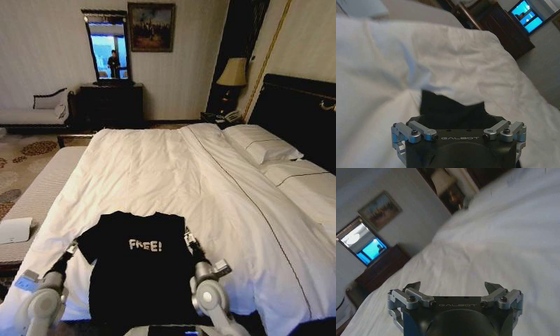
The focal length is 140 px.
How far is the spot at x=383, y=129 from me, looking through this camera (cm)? approx. 22.0 centimeters
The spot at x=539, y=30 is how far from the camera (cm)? approx. 281.2 centimeters
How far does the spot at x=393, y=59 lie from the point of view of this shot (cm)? approx. 28.4 centimeters
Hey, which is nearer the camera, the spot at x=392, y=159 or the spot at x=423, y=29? the spot at x=392, y=159
